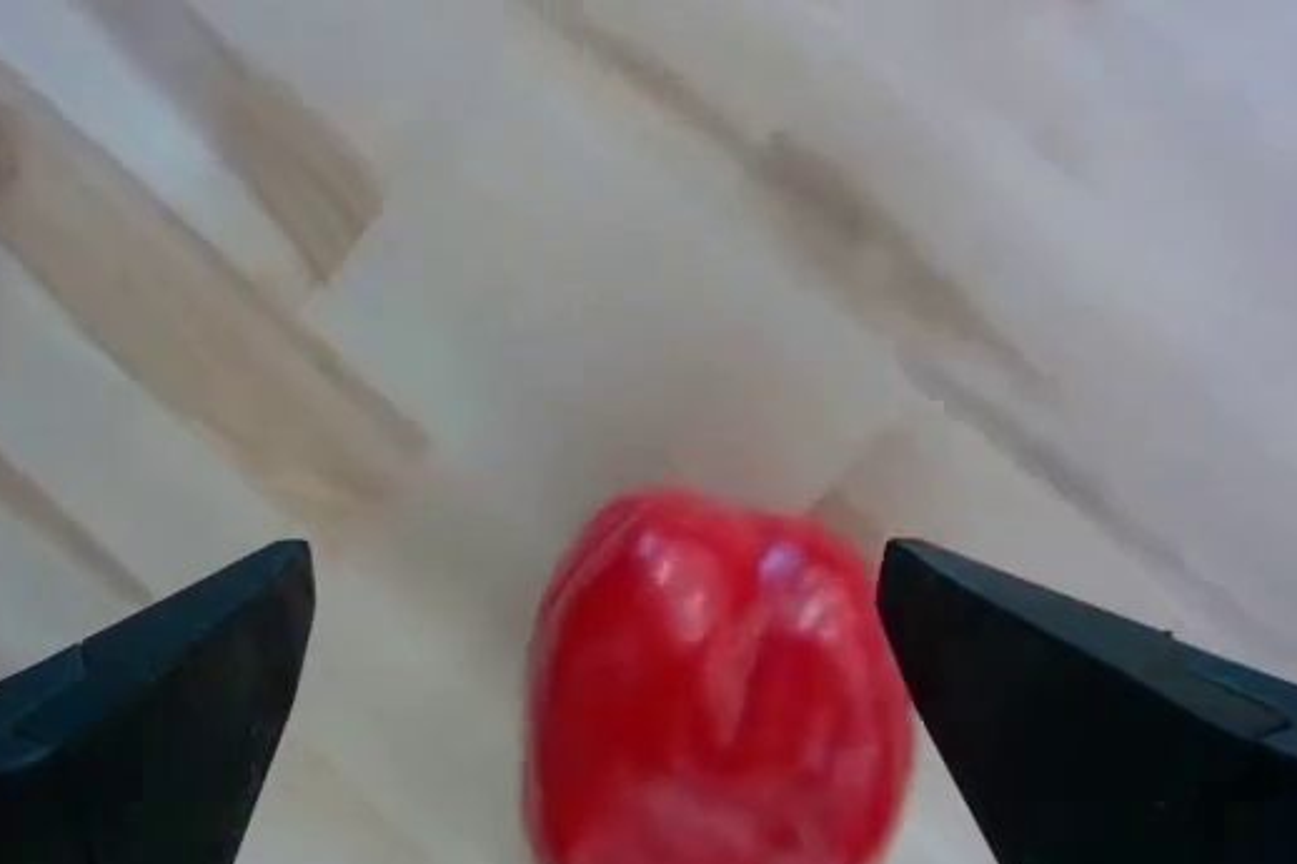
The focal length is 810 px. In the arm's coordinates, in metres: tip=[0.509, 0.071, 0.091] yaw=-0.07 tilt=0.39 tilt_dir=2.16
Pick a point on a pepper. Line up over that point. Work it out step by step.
Pepper: pixel (719, 689)
Spot straight below the gripper: (646, 546)
Gap right in the image ≈ 0.013 m
Gap up in the image ≈ -0.022 m
Image right, in the arm's axes = (cos(yaw), sin(yaw)) = (cos(-0.07), sin(-0.07)) = (0.998, -0.070)
Image up, in the arm's axes = (-sin(yaw), cos(yaw)) = (0.070, 0.998)
Move = gap right · image right + gap up · image up = 0.013 · (0.998, -0.070) + (-0.022) · (0.070, 0.998) = (0.011, -0.023) m
Goal = tip + move = (0.509, 0.071) + (0.011, -0.023) = (0.520, 0.048) m
Distance to move = √(0.011² + (-0.023)²) = 0.025 m
Already lined up (within 0.02 m)? 0.025 ≥ 0.02, so no
